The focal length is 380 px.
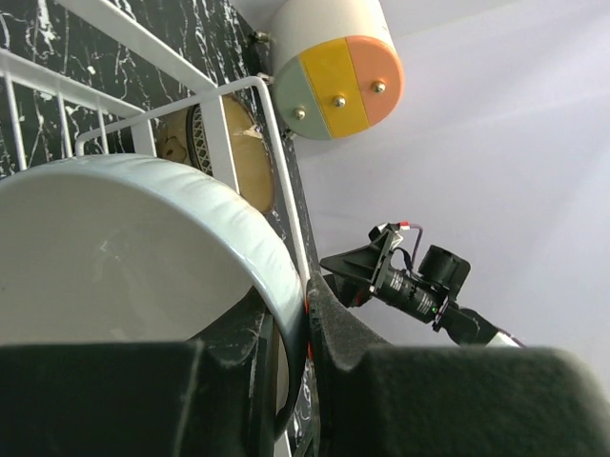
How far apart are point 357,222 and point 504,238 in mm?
318

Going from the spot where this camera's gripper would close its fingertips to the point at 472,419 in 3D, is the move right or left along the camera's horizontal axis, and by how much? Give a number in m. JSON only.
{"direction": "right", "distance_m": 0.016}

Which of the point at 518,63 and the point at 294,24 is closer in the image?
the point at 294,24

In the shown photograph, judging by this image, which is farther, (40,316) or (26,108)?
(26,108)

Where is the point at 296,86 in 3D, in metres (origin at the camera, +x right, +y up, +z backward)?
(-0.002, 0.255, -0.656)

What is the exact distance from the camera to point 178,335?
16.0 cm

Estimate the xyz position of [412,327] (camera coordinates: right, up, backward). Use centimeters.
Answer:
(26.2, -22.2, -85.4)

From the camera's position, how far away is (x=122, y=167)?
0.323 ft

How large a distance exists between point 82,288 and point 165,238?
42mm

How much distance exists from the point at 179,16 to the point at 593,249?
0.851m

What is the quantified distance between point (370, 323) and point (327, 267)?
388 mm

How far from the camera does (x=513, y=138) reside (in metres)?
0.794

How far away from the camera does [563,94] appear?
2.513 ft

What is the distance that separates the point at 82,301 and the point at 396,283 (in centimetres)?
49.4

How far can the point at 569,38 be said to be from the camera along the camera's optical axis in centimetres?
76.6

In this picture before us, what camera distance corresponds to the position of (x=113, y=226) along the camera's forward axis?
0.140 m

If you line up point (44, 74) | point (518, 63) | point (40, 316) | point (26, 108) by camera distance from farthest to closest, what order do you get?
point (518, 63)
point (26, 108)
point (44, 74)
point (40, 316)

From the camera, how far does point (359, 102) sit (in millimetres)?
697

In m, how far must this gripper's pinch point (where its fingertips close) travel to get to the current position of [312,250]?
0.680

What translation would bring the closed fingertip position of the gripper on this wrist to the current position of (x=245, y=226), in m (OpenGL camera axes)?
(-0.013, 0.020, 0.041)

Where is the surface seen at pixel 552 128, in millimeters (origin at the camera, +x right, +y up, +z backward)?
(531, 215, -771)

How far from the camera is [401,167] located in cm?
85.7

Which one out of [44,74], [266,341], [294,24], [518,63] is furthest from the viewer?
[518,63]

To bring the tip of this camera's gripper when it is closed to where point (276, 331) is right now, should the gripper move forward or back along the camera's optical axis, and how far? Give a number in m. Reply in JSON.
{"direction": "back", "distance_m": 0.044}

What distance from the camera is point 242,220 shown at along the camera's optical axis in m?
0.108

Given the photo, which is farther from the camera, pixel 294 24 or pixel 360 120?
pixel 360 120

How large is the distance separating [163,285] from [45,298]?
0.146ft
